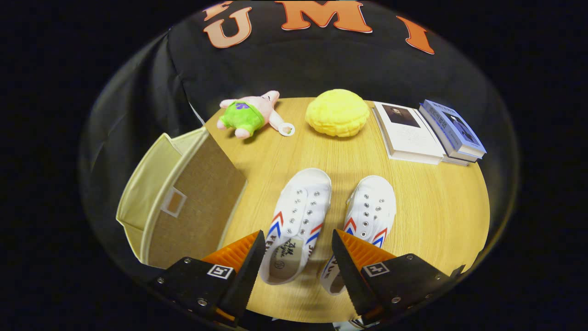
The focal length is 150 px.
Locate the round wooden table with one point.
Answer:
(436, 207)

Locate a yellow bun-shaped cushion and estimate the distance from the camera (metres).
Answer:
[337, 112], 0.268 metres

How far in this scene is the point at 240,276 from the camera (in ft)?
0.214

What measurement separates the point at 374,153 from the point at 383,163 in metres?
0.036

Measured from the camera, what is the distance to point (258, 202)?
265 mm

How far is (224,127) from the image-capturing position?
0.343m

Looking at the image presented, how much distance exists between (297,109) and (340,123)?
0.213 metres

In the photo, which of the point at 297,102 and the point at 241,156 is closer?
the point at 241,156

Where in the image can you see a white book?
[409, 133]

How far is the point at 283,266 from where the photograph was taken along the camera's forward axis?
15.3 cm

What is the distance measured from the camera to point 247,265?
81 mm

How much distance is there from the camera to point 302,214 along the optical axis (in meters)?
0.194

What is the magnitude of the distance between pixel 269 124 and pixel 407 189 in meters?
0.389

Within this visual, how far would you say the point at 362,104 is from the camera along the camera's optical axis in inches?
10.55

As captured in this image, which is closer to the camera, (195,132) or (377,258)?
(377,258)

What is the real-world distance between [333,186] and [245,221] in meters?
0.175

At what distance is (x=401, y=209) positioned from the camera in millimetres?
218

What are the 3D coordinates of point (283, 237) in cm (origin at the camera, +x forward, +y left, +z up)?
(17.7, 1.8, -9.8)

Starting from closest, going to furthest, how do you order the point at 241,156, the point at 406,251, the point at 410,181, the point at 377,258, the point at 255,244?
the point at 377,258 → the point at 255,244 → the point at 406,251 → the point at 410,181 → the point at 241,156

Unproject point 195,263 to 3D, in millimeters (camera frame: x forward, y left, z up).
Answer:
(61, 67, -69)

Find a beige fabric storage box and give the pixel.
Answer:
[183, 197]
